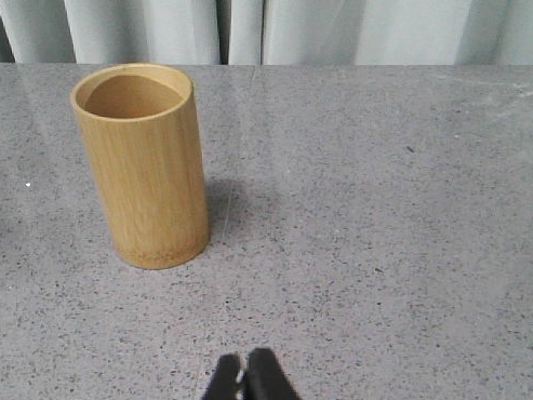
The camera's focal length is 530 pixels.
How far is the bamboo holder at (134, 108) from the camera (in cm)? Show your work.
Actual size ≈ 14.8 cm
Opposite edges: (123, 65), (182, 262)
Size in pixels = √((182 − 123)² + (262 − 65)²) = 206 px
Depth = focal length × actual size / size in pixels = 530 × 14.8 / 206 = 38.1 cm
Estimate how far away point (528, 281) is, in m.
0.390
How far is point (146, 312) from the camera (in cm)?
37.8
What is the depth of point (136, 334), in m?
0.365
